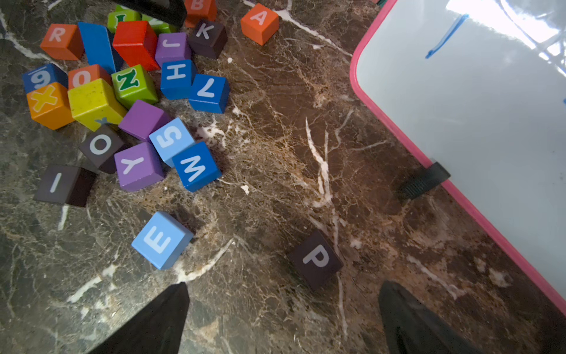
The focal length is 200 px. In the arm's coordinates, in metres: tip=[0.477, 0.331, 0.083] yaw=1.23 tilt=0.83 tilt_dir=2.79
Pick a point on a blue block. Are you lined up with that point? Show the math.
Blue block: pixel (164, 237)
Going straight down, the gripper lands at: (280, 283)
Error right in the picture ≈ -0.087 m
Error up in the picture ≈ 0.031 m
Picture right, in the arm's axes = (cos(yaw), sin(yaw)) = (cos(1.23), sin(1.23)) = (0.334, 0.942)
Picture up, in the arm's axes = (-sin(yaw), cos(yaw)) = (-0.942, 0.334)
Move = error right × picture right + error up × picture up = -0.087 × (0.334, 0.942) + 0.031 × (-0.942, 0.334) = (-0.058, -0.072) m
Target = tip + move = (0.477, 0.331) + (-0.058, -0.072) = (0.419, 0.259) m
Distance to move = √((-0.058)² + (-0.072)²) = 0.092 m
Lined up (within 0.02 m)? 0.092 ≥ 0.02, so no
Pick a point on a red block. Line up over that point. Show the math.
Red block: pixel (134, 43)
Going straight down, the gripper lands at: (280, 283)
Error right in the picture ≈ -0.136 m
Error up in the picture ≈ 0.190 m
Picture right, in the arm's axes = (cos(yaw), sin(yaw)) = (cos(1.23), sin(1.23)) = (0.334, 0.942)
Picture up, in the arm's axes = (-sin(yaw), cos(yaw)) = (-0.942, 0.334)
Move = error right × picture right + error up × picture up = -0.136 × (0.334, 0.942) + 0.190 × (-0.942, 0.334) = (-0.224, -0.065) m
Target = tip + move = (0.477, 0.331) + (-0.224, -0.065) = (0.253, 0.266) m
Distance to move = √((-0.224)² + (-0.065)²) = 0.233 m
Lined up before the move (within 0.02 m)? 0.233 ≥ 0.02, so no
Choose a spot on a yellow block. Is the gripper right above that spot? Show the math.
Yellow block: pixel (95, 105)
Going straight down, the gripper lands at: (280, 283)
Error right in the picture ≈ -0.155 m
Error up in the picture ≈ 0.128 m
Picture right, in the arm's axes = (cos(yaw), sin(yaw)) = (cos(1.23), sin(1.23)) = (0.334, 0.942)
Picture up, in the arm's axes = (-sin(yaw), cos(yaw)) = (-0.942, 0.334)
Move = error right × picture right + error up × picture up = -0.155 × (0.334, 0.942) + 0.128 × (-0.942, 0.334) = (-0.172, -0.103) m
Target = tip + move = (0.477, 0.331) + (-0.172, -0.103) = (0.305, 0.228) m
Distance to move = √((-0.172)² + (-0.103)²) = 0.200 m
Lined up (within 0.02 m)? 0.200 ≥ 0.02, so no
